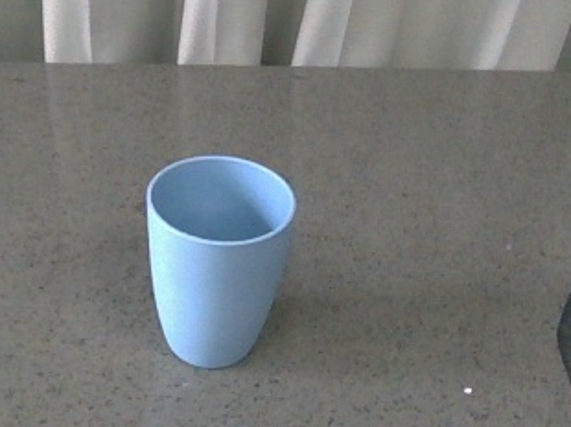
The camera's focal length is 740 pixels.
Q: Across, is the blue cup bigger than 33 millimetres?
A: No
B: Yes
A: B
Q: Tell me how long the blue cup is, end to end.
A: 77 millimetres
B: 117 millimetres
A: B
